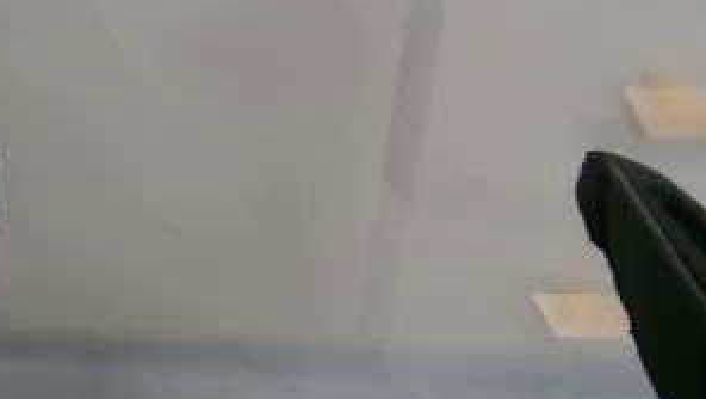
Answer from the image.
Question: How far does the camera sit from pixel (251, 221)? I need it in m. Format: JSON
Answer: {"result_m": 0.655}

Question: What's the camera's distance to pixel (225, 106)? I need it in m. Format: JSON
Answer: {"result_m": 0.552}

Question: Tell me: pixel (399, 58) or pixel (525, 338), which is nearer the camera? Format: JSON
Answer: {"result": "pixel (399, 58)"}

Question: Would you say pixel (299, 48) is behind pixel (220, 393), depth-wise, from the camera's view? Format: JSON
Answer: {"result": false}

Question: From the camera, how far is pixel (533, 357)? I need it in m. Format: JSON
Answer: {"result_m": 0.848}

